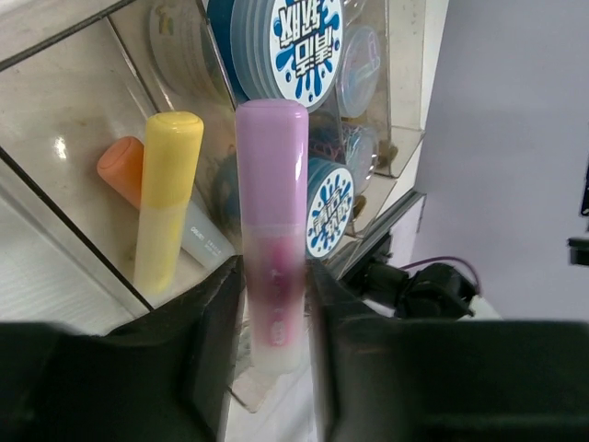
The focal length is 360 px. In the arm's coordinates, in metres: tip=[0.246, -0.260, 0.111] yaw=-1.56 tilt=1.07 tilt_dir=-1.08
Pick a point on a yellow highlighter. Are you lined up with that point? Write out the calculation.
Yellow highlighter: pixel (172, 133)
Spot straight below the gripper: (176, 230)
Error right in the image ≈ -0.005 m
Error up in the image ≈ 0.051 m
Image right, in the arm's axes = (cos(yaw), sin(yaw)) = (cos(-1.56), sin(-1.56)) = (0.011, -1.000)
Image up, in the arm's axes = (-sin(yaw), cos(yaw)) = (1.000, 0.011)
Move = error right × image right + error up × image up = -0.005 × (0.011, -1.000) + 0.051 × (1.000, 0.011) = (0.051, 0.006) m
New position = tip + move = (0.246, -0.260) + (0.051, 0.006) = (0.297, -0.254) m
Distance to move = √(0.051² + 0.006²) = 0.051 m
Lined up (within 0.02 m)? 0.051 ≥ 0.02, so no
